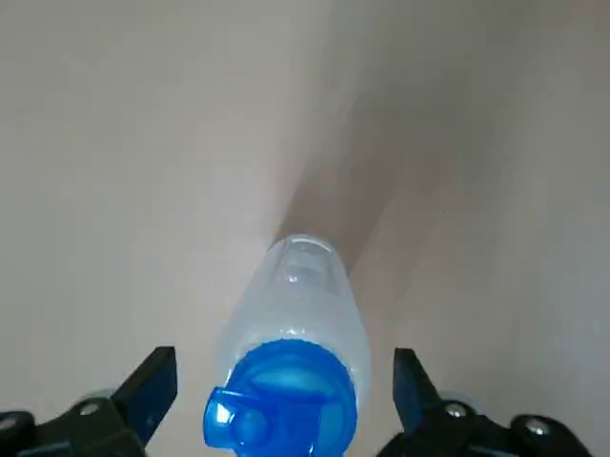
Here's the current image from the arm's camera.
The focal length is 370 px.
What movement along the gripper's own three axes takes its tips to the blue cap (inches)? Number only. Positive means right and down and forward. (0.0, 0.8, -0.1)
